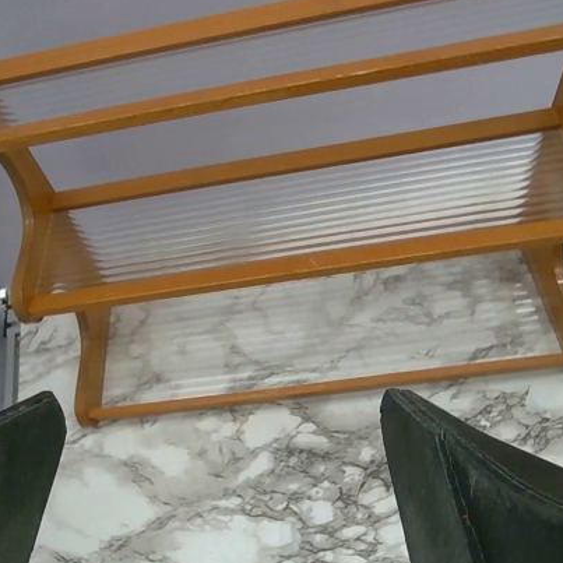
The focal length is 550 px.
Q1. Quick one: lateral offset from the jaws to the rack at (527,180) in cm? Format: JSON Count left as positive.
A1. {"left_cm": -24.3}

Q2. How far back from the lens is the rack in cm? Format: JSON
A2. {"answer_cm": 45.4}

